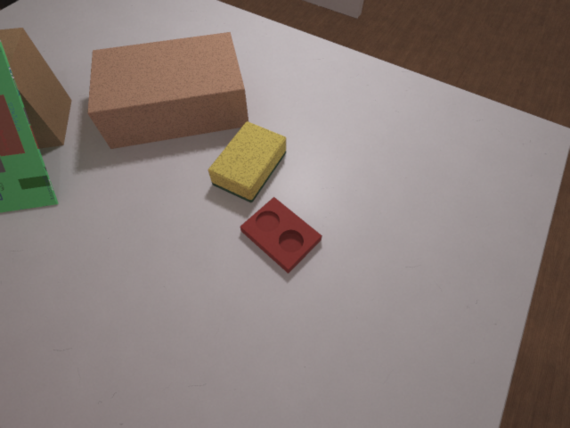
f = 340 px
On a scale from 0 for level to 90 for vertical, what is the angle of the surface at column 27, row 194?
Approx. 49 deg.
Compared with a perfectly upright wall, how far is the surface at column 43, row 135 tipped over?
Approx. 0 deg.
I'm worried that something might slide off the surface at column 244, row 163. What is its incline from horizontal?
Approx. 0 deg.
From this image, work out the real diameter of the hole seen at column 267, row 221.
Approx. 0.031 m.
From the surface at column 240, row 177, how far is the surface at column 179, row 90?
Approx. 0.152 m.
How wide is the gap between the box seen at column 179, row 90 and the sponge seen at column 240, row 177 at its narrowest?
Approx. 0.022 m.
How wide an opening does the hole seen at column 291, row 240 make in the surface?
Approx. 0.031 m.
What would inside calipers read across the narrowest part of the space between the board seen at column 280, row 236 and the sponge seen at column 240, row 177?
Approx. 0.020 m.
